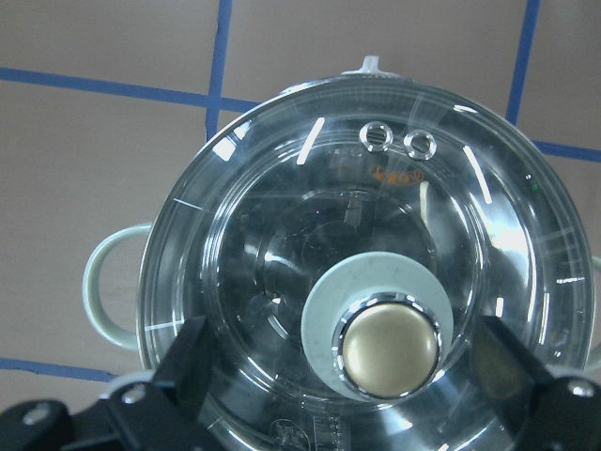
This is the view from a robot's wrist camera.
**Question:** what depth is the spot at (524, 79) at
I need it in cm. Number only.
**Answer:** 35.7

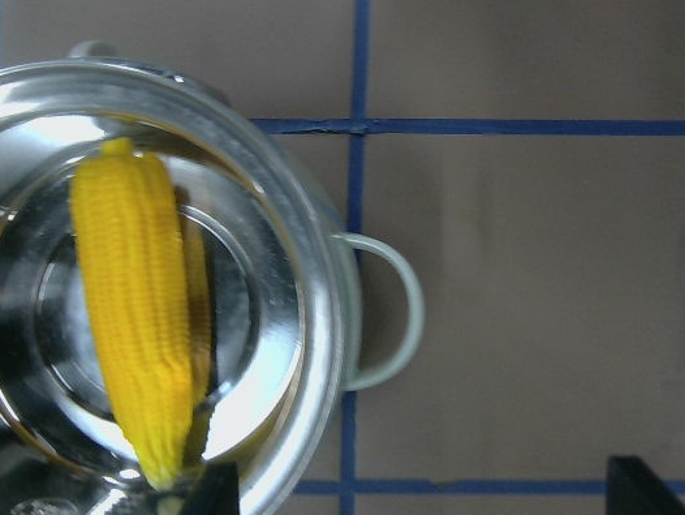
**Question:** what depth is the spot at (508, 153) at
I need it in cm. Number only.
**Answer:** 38.8

